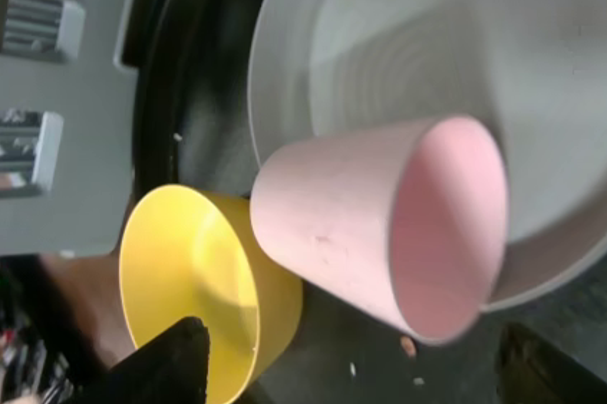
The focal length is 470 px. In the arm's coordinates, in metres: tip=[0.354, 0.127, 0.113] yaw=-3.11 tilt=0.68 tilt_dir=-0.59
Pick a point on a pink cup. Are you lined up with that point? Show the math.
Pink cup: at (382, 231)
Going straight down, the gripper lands at: (502, 248)
Gap right in the image ≈ -0.015 m
Gap up in the image ≈ 0.015 m
Image right, in the arm's axes = (cos(yaw), sin(yaw)) = (cos(-3.11), sin(-3.11)) = (-1.000, -0.032)
Image up, in the arm's axes = (-sin(yaw), cos(yaw)) = (0.032, -1.000)
Move = gap right · image right + gap up · image up = -0.015 · (-1.000, -0.032) + 0.015 · (0.032, -1.000) = (0.015, -0.015) m
New position = tip + move = (0.354, 0.127) + (0.015, -0.015) = (0.369, 0.112) m
Length of the move = √(0.015² + (-0.015)²) = 0.021 m
Lined up (within 0.02 m)? 0.021 ≥ 0.02, so no
